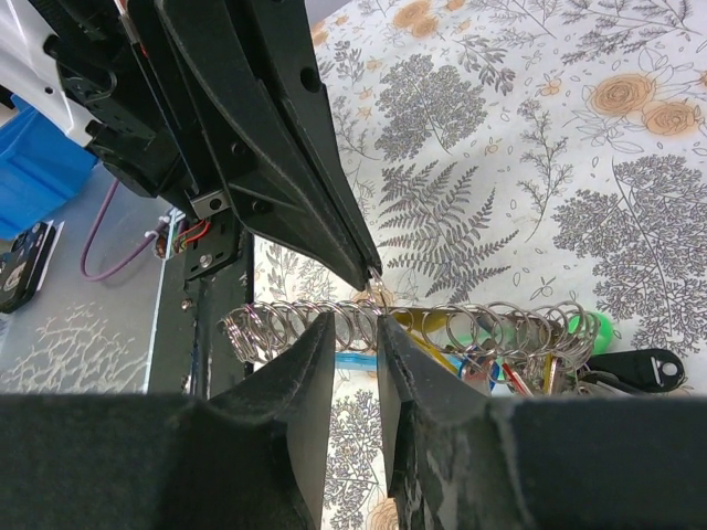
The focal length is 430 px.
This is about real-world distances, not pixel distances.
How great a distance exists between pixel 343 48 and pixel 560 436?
57.4 centimetres

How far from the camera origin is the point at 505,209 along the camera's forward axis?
1.011ft

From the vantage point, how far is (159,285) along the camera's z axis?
480mm

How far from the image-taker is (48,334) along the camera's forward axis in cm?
56.4

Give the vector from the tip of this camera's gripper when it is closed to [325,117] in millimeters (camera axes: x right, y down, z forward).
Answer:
(-12, -78, 19)

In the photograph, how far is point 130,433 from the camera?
3.2 cm

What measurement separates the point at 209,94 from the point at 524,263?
215mm

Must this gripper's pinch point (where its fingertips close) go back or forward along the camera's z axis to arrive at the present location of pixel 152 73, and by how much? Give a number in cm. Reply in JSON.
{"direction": "forward", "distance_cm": 1.9}

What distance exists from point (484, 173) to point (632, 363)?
0.172m

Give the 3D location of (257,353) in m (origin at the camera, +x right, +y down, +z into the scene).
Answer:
(-0.043, 0.036, 0.186)

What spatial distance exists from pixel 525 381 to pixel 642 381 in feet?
0.251

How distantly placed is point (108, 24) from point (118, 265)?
374 mm

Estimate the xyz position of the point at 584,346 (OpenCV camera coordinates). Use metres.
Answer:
(0.104, 0.035, 0.196)

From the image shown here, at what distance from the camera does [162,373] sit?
407mm

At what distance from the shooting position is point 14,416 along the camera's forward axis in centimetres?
3.3

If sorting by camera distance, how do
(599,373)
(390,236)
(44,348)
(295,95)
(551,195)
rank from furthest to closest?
1. (44,348)
2. (390,236)
3. (551,195)
4. (599,373)
5. (295,95)

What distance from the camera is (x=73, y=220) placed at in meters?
0.702

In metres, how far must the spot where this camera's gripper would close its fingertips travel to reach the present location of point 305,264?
0.240

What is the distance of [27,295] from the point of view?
0.633 meters

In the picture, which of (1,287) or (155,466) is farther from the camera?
(1,287)

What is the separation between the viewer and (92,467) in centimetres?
3.1

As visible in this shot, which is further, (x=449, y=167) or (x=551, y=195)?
(x=449, y=167)

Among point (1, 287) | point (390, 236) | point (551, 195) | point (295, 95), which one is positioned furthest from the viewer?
point (1, 287)

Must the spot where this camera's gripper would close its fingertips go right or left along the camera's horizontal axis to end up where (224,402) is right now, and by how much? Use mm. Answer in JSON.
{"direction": "left", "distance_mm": 22}

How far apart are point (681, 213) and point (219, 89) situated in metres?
0.257

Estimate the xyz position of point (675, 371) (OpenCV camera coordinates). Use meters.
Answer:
(0.159, 0.051, 0.214)

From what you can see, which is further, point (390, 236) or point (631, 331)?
point (390, 236)
